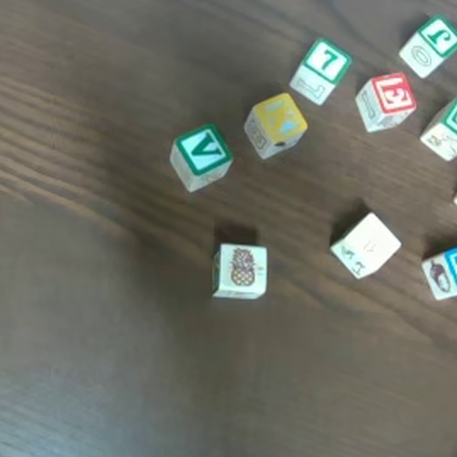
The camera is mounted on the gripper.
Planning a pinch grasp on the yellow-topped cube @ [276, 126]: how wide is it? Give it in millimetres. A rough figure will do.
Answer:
41 millimeters
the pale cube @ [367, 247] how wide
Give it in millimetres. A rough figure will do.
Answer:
38 millimeters
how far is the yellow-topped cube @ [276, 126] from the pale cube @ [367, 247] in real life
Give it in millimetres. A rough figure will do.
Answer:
103 millimeters
